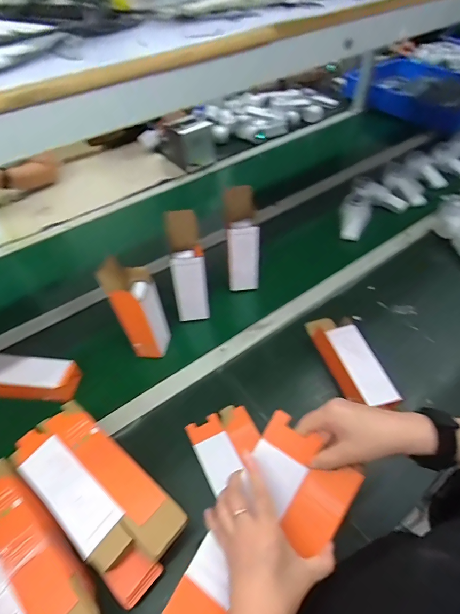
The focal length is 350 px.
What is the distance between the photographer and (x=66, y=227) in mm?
1112

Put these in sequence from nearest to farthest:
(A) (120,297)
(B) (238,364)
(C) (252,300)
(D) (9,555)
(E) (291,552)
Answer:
(E) (291,552) → (D) (9,555) → (A) (120,297) → (B) (238,364) → (C) (252,300)

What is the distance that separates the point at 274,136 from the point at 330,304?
0.941m

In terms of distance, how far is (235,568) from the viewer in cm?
33.8

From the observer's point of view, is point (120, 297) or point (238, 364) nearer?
point (120, 297)

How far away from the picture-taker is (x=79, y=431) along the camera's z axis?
55.9 cm

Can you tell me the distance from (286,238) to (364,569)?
85.3cm

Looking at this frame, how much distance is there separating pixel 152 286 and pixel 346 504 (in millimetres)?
484

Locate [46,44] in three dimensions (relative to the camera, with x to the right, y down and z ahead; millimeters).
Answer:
(-221, -317, 419)

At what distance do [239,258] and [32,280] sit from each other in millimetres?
1287

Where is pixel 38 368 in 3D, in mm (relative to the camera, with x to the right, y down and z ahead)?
(-385, 124, 699)

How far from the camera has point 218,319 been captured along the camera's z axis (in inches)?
35.64

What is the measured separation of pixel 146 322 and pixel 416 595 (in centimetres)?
54.7

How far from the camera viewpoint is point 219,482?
0.597 m

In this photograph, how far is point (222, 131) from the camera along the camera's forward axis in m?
1.429

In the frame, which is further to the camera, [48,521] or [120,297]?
[120,297]

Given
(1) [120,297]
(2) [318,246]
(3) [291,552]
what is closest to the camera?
(3) [291,552]

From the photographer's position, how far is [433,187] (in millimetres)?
1185

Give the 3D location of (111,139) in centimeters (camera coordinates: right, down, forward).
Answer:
(-47.7, -67.7, 140.0)

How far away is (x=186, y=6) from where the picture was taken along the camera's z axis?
48.5 cm

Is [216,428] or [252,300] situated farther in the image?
[252,300]

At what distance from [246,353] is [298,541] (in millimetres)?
404

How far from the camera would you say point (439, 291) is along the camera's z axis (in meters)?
0.883
